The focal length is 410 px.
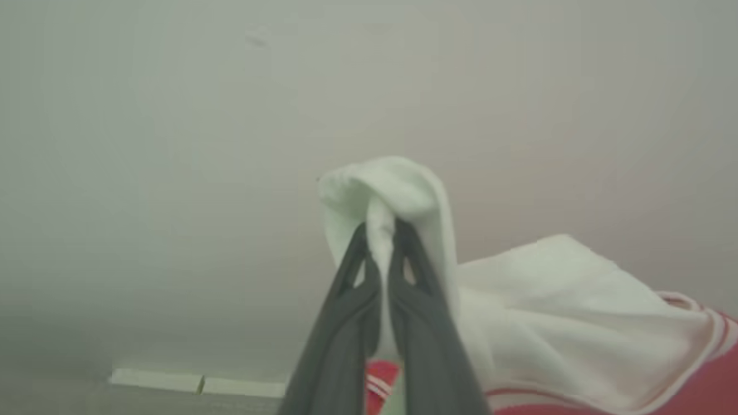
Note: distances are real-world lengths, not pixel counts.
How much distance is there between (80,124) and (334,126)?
0.659 ft

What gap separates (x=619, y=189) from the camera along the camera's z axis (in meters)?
0.32

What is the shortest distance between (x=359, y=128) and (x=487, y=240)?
149 millimetres

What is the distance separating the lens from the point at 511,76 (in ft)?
0.92

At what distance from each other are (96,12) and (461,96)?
0.26 metres

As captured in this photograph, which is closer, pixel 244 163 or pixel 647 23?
pixel 647 23

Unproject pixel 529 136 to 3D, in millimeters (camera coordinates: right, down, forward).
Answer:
(122, -55, 302)

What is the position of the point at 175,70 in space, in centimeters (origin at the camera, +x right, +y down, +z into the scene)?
(-13.8, -9.8, 30.1)

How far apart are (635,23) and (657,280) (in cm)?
23.9

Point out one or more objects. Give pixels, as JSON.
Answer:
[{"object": "garment", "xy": [579, 315]}]

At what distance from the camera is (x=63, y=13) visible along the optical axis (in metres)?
0.29

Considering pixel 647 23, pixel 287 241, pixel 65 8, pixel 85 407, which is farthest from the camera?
pixel 287 241

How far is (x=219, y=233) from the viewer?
0.37 metres

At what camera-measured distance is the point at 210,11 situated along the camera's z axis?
0.28 m

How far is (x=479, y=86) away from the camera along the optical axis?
287 millimetres

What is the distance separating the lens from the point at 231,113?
1.030 feet

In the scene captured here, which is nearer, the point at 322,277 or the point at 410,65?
the point at 410,65

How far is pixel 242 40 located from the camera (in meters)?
0.29
